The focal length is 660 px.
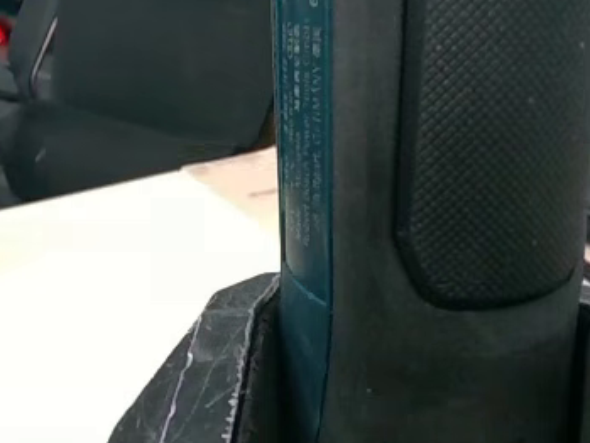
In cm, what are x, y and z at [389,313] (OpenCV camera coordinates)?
(1.0, 0.9, 6.6)

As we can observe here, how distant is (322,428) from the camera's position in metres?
0.07

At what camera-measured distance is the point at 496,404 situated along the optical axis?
70 mm

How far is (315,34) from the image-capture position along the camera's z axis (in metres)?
0.06

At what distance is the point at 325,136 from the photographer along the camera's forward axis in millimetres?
64

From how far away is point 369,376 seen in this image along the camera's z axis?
6.9cm

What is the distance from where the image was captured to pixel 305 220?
6.8cm

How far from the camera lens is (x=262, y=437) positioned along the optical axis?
0.229ft

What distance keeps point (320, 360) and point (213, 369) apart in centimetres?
1.2

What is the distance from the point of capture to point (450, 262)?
6.4 cm

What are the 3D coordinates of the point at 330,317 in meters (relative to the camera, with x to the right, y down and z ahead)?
(0.004, 0.010, 0.069)

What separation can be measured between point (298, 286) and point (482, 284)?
0.77 inches

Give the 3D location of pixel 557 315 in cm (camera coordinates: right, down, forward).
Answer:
(2.9, 1.0, 7.0)

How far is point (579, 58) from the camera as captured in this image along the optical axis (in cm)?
6.0

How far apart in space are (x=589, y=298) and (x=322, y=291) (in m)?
0.03

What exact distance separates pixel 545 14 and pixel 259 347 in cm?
4.4

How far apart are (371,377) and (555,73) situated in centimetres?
3.6
